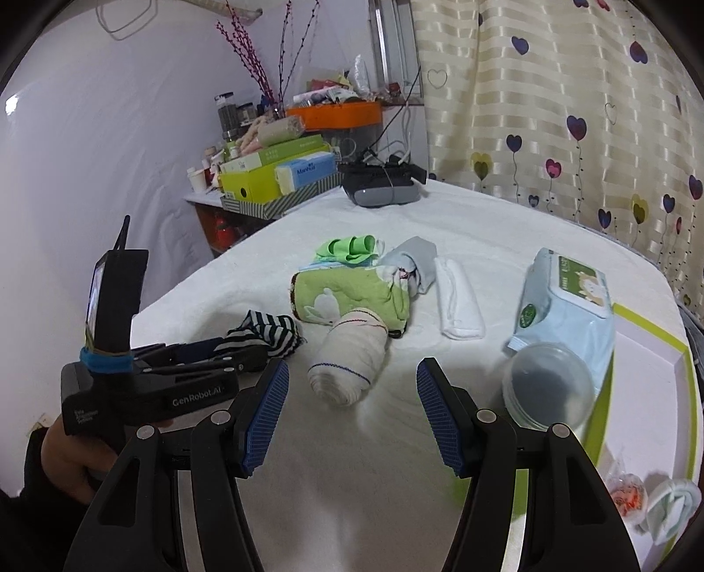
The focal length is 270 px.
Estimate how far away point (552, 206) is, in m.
0.536
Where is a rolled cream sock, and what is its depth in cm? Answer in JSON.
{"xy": [348, 361], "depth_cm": 18.4}
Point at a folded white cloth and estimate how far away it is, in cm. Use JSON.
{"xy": [458, 299], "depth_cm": 24.8}
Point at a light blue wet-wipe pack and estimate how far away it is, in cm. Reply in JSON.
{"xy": [568, 299], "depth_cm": 16.3}
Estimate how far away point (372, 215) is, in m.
0.457
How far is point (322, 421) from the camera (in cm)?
19.4
